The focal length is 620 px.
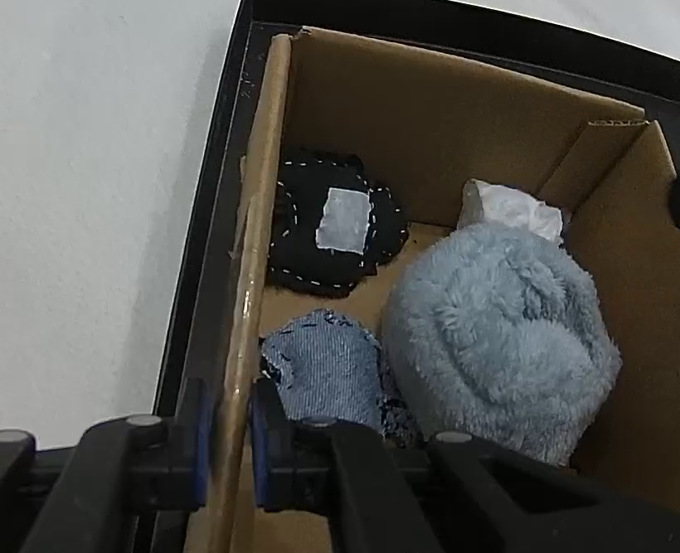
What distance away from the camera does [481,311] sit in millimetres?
186

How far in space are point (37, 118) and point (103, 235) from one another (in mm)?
88

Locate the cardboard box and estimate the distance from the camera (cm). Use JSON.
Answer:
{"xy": [646, 324], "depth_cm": 21.0}

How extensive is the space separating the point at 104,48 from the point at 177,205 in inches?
4.97

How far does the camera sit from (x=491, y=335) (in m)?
0.182

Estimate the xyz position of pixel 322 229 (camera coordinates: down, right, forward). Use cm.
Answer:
(-1.8, -0.7, 23.4)

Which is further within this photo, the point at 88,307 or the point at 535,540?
the point at 88,307

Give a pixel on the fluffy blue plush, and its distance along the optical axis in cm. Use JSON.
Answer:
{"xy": [501, 337], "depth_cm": 18.3}

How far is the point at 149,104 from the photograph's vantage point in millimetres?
308

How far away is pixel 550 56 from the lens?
0.364 meters

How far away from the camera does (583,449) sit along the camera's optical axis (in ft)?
0.761

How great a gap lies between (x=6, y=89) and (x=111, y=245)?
0.128 metres

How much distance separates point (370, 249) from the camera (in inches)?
9.80

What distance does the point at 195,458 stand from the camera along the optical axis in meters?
0.098

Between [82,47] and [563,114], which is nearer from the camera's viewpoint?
[563,114]

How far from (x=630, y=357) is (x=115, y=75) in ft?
0.959

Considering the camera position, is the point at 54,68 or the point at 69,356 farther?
the point at 54,68

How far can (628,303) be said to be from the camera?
0.221 meters

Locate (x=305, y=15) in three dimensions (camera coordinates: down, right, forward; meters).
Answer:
(-0.154, -0.017, 0.344)
